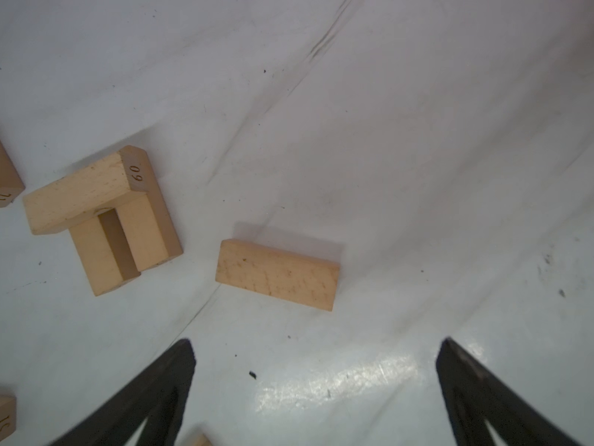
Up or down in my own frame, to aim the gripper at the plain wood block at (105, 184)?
up

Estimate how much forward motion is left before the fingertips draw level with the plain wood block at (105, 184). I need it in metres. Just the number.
0.079

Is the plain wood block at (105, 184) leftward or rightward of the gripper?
left

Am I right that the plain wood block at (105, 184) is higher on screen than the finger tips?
yes

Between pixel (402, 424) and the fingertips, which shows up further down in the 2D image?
pixel (402, 424)

